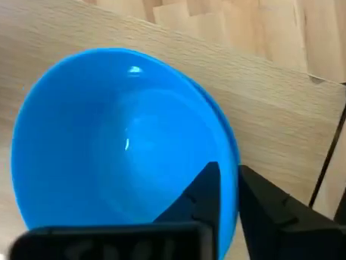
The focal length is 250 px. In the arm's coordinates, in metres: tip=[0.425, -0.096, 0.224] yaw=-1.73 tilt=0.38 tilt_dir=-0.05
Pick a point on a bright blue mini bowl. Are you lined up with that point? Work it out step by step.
Bright blue mini bowl: at (115, 145)
Where the gripper would land: (223, 149)
Offset right in the image ≈ -0.075 m
Offset up in the image ≈ 0.011 m
Image right, in the arm's axes = (cos(yaw), sin(yaw)) = (cos(-1.73), sin(-1.73)) = (-0.159, -0.987)
Image up, in the arm's axes = (-sin(yaw), cos(yaw)) = (0.987, -0.159)
Move = offset right * image right + offset up * image up = -0.075 * (-0.159, -0.987) + 0.011 * (0.987, -0.159) = (0.023, 0.072) m
Goal = tip + move = (0.425, -0.096) + (0.023, 0.072) = (0.448, -0.024) m
Distance to move = sqrt(0.023^2 + 0.072^2) = 0.076 m
Lined up (within 0.02 m)? 0.076 >= 0.02, so no
